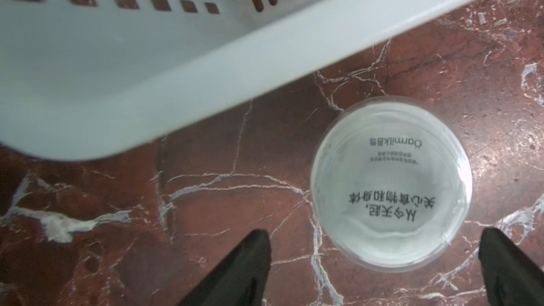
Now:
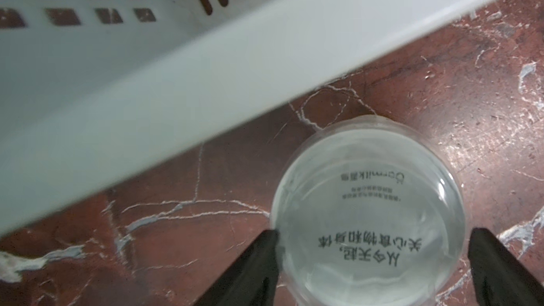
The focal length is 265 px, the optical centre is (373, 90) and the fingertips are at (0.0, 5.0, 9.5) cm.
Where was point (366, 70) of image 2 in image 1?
[389, 64]
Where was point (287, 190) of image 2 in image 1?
[325, 152]
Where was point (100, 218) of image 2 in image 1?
[148, 186]
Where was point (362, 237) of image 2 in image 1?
[385, 196]
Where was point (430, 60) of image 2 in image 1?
[444, 57]
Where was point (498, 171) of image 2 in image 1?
[502, 159]
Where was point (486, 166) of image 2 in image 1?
[491, 154]
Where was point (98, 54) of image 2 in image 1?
[182, 34]
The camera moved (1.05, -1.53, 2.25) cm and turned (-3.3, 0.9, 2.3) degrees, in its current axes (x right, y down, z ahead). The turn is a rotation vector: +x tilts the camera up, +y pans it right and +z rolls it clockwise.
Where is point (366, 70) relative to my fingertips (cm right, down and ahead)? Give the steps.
Same point in image 1: (389, 64)
Lens distortion: small
Corrected for the turn = (389, 64) rotated by (3.3, -0.9, -2.3) degrees = (384, 48)
Shift in y = 48 - 70 = -22 px
Pixels from centre = 48 - 90 = -42 px
Depth = (focal length * move down - pixels from centre * move ahead) / shift = (265 * (-1.53) - (-42) * 2.25) / (-22) = (-405.45 - (-94.5)) / (-22) = -310.95 / (-22) = 14.1 cm
Right of the camera = (x - centre x) * depth / focal length = (366 - 373) * 14.1 / 265 = -0.4 cm
Down from the camera = (y - centre y) * depth / focal length = (70 - 90) * 14.1 / 265 = -1.1 cm
From the fingertips = (right, down, depth) - fingertips = (-0.4, -1.1, 14.1) - (0.0, 5.0, 9.5) = (-0.4, -6.1, 4.6) cm
Would the fingertips close on that exact spot? no
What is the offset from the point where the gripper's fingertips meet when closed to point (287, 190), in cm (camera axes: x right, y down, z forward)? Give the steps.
Same point in image 1: (325, 152)
Lens distortion: small
Corrected for the turn = (325, 152) rotated by (3.3, -0.9, -2.3) degrees = (323, 138)
Shift in y = 138 - 190 = -52 px
Pixels from centre = 138 - 90 = 48 px
Depth = (focal length * move down - pixels from centre * move ahead) / shift = (265 * (-1.53) - 48 * 2.25) / (-52) = (-405.45 - 108) / (-52) = -513.45 / (-52) = 9.9 cm
Right of the camera ~ -3.2 cm
Down from the camera ~ 3.5 cm
From the fingertips = (right, down, depth) - fingertips = (-3.2, 3.5, 9.9) - (0.0, 5.0, 9.5) = (-3.2, -1.5, 0.4) cm
Would the fingertips close on that exact spot? maybe
